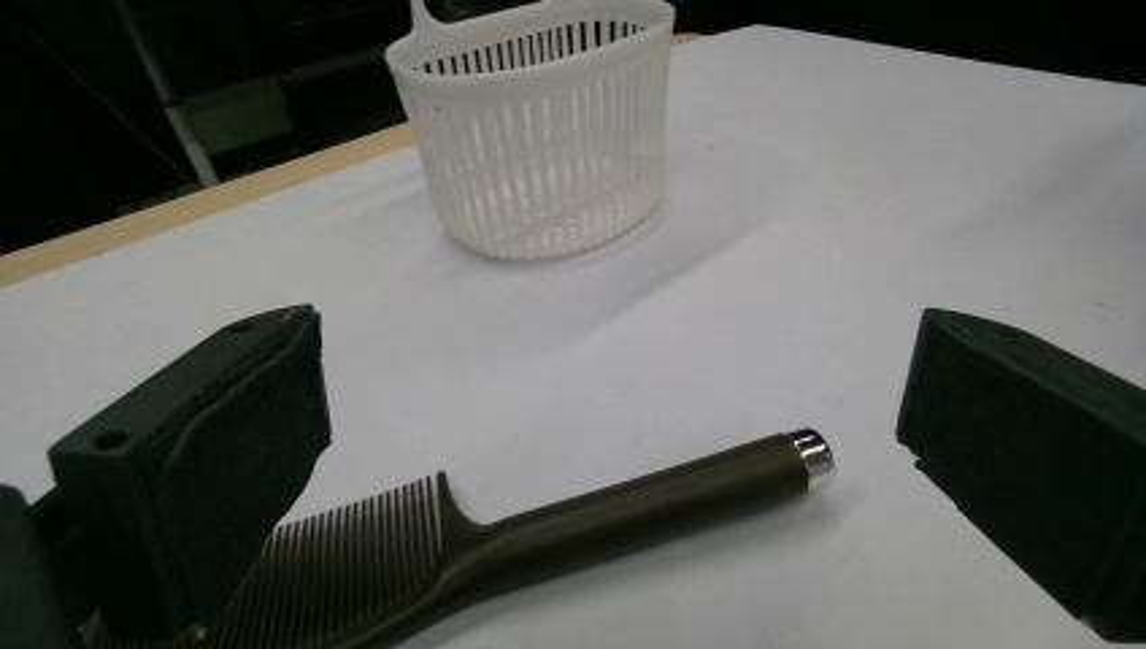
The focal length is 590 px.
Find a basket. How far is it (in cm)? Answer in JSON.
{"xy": [531, 82], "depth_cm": 22.7}
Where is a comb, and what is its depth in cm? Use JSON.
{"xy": [368, 569], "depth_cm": 16.7}
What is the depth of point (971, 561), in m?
0.163
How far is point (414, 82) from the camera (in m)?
0.241
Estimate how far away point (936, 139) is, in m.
0.368
